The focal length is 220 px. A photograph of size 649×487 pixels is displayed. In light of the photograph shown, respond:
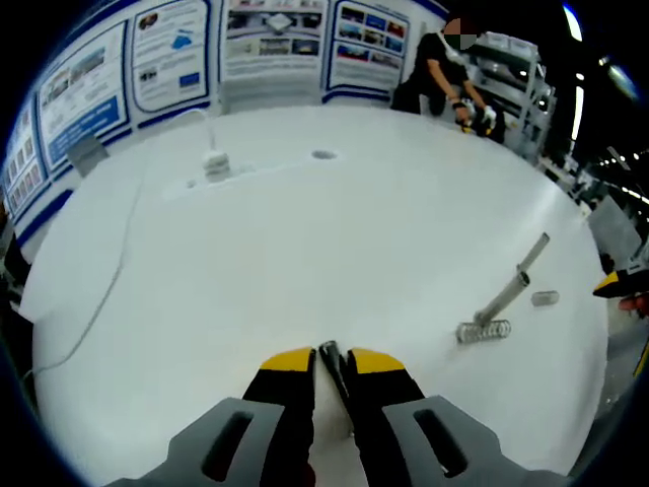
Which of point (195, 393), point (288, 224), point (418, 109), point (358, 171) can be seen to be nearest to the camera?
point (195, 393)

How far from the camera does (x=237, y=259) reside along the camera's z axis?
167mm

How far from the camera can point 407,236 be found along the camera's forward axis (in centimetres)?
20.4

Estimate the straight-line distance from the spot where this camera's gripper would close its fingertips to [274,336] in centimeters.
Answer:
3.9

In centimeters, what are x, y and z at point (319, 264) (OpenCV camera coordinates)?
(-0.6, 1.3, 17.1)

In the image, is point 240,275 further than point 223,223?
No

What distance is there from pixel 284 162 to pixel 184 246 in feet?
0.643

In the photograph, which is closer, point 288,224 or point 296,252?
point 296,252

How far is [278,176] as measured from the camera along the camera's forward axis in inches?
10.64

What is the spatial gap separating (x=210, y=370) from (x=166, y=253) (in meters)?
0.123

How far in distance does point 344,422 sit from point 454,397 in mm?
74

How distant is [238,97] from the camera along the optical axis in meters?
0.626

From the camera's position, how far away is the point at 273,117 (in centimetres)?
56.4

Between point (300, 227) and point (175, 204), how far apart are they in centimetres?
16.9

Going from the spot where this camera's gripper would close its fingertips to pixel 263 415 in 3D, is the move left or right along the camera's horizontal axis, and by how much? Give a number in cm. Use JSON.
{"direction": "left", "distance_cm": 2.4}

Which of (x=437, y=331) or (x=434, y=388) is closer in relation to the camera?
(x=434, y=388)

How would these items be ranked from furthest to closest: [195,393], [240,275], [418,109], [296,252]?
1. [418,109]
2. [296,252]
3. [240,275]
4. [195,393]

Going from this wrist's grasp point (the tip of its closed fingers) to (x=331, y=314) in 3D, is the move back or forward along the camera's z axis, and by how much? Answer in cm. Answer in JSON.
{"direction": "forward", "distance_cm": 2.6}

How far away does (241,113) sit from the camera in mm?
641

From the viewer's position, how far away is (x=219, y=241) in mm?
179

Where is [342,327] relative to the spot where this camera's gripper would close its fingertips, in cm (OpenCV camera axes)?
(0.6, -0.7, 1.9)

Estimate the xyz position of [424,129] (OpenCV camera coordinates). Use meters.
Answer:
(0.364, -0.451, 0.666)

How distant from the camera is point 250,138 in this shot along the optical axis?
39.5 centimetres

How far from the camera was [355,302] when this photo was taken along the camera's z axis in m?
0.149

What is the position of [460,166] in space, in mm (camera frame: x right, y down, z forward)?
(302, -186, 397)

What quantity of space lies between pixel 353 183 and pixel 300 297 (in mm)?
180

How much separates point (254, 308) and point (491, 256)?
0.247 meters
